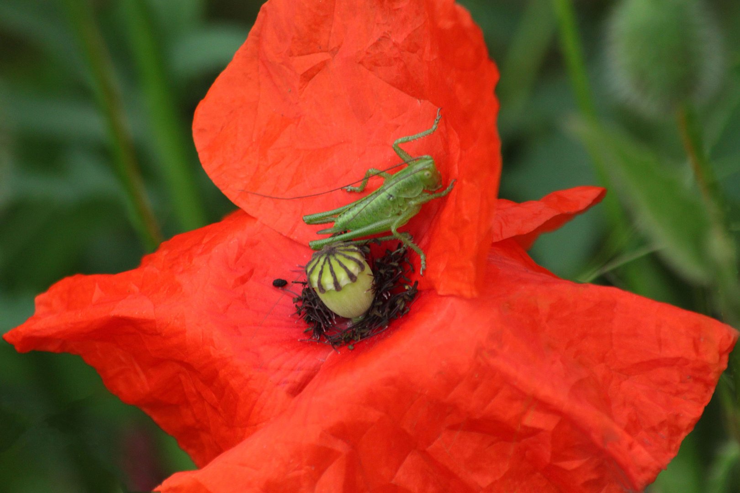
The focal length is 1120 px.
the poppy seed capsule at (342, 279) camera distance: 139 mm
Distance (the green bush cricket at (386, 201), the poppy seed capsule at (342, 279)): 12 mm
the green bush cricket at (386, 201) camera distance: 143 mm
